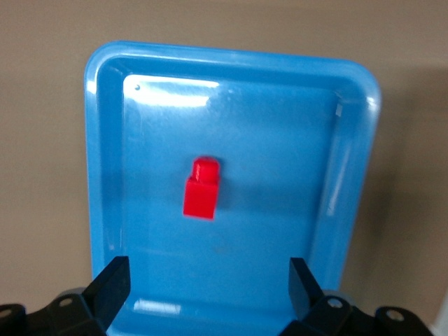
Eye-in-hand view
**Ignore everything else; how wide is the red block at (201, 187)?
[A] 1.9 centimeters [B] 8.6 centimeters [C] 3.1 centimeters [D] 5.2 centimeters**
[C]

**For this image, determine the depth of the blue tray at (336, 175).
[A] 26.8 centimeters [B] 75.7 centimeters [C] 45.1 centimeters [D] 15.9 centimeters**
[A]

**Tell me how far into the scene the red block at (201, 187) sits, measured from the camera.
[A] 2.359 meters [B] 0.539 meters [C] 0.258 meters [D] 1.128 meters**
[C]

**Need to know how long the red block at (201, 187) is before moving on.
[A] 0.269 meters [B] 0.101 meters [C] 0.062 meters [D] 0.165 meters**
[C]

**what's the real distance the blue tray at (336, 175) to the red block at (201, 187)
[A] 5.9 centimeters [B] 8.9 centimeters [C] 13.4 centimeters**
[C]

